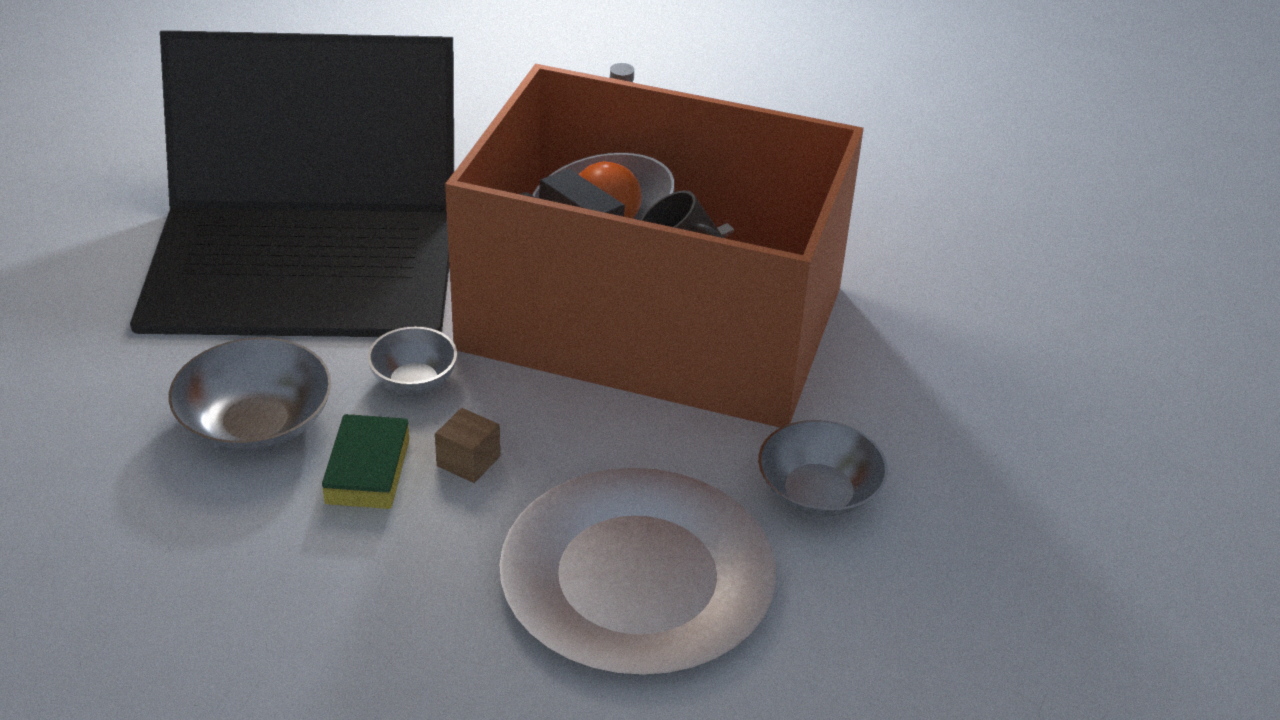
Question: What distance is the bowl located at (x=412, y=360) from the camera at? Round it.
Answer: 175 centimetres

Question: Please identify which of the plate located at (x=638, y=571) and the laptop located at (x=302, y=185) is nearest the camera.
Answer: the plate

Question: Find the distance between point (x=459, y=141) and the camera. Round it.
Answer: 209 centimetres

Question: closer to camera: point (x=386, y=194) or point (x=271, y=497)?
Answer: point (x=271, y=497)

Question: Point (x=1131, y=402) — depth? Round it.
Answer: 174 centimetres

